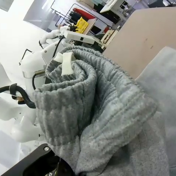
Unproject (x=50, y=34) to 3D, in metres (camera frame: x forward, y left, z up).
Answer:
(2.109, 0.634, 0.931)

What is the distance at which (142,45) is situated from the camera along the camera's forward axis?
40.8cm

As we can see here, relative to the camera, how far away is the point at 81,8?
11.903 feet

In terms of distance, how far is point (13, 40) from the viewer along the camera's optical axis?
323.4 cm

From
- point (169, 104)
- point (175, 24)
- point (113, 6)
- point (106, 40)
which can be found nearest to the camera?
point (169, 104)

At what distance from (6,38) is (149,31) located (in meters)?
3.934

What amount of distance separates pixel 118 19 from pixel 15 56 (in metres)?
3.339

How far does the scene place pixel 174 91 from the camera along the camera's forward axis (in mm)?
226

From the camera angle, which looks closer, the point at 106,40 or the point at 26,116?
the point at 26,116

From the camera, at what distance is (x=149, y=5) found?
1545 mm

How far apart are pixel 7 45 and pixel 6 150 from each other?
11.232 feet

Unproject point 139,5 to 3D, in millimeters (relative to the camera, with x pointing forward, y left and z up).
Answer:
(2879, -1371, 2186)

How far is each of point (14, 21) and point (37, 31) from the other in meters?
0.780

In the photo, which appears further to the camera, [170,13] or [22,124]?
[22,124]

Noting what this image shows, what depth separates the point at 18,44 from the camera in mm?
3312

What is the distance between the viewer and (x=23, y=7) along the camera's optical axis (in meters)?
2.996

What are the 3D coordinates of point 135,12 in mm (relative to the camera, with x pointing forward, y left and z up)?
(605, -255, 405)

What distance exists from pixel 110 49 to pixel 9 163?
911mm

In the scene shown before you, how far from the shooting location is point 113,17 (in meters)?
3.796

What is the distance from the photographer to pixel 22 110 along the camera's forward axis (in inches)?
27.13

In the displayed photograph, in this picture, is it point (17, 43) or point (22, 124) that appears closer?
point (22, 124)

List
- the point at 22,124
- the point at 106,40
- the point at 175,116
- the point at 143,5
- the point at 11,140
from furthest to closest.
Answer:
the point at 143,5, the point at 106,40, the point at 11,140, the point at 22,124, the point at 175,116

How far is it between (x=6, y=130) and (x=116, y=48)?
2744 mm
